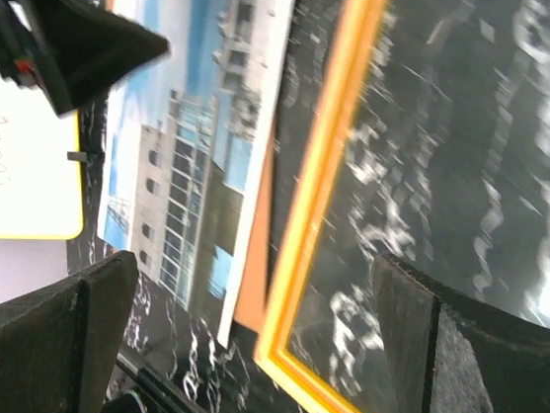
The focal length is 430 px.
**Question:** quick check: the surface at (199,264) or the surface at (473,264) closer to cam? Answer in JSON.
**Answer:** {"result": "surface at (473,264)"}

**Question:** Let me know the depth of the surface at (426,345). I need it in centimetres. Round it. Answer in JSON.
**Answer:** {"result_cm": 10}

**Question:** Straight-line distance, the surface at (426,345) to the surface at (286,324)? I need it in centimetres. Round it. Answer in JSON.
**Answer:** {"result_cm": 30}

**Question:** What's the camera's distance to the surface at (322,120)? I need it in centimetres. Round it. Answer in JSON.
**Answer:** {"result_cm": 32}

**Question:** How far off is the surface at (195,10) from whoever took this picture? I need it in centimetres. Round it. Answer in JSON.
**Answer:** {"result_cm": 43}

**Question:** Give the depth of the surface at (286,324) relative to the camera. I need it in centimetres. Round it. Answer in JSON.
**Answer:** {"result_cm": 39}

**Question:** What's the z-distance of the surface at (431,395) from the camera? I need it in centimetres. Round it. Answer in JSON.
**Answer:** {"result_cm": 10}

